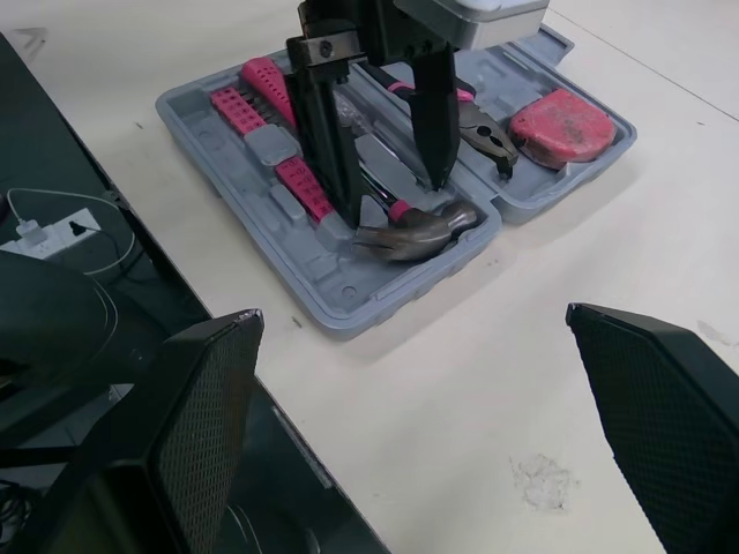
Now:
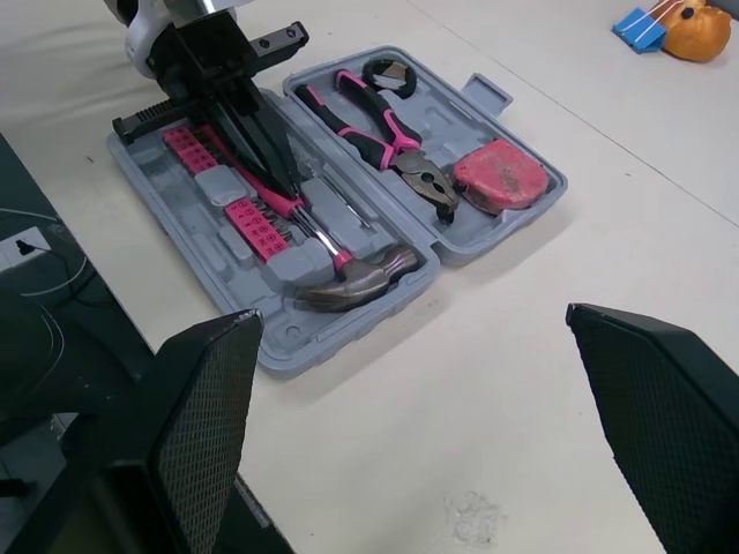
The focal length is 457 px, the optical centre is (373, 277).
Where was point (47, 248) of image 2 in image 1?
[98, 229]
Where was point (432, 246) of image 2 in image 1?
[492, 201]
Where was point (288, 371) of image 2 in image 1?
[347, 330]
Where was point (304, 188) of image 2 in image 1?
[357, 145]
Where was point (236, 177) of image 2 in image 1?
[285, 136]
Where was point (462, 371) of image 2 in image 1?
[527, 331]
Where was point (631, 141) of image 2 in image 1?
[705, 88]
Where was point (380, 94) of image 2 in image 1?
hidden
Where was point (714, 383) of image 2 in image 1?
on the gripper
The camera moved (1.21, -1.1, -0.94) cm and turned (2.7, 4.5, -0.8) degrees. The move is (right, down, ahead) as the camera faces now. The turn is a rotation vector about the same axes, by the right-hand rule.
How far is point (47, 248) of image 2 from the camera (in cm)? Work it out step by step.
In image 1: (98, 229)
Lens distortion: small
Corrected for the turn = (98, 229) rotated by (-2.7, -4.5, 0.8) degrees = (48, 244)
Disparity in y = 244 − 248 = -4 px, too small to triangulate
Depth by eye ≈ 118.9 cm
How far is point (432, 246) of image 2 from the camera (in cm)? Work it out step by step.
In image 1: (492, 201)
Lens distortion: small
Corrected for the turn = (492, 201) rotated by (-2.7, -4.5, 0.8) degrees = (455, 225)
Disparity in x = 455 − 432 = 23 px
Pixels from centre = 455 − 373 = 82 px
Depth = (focal length × move right − pixels from centre × move ahead) / disparity = (457 × 1.21 − 82 × (-0.94)) / 23 = (552.97 − (-77.08)) / 23 = 630.05 / 23 = 27.4 cm
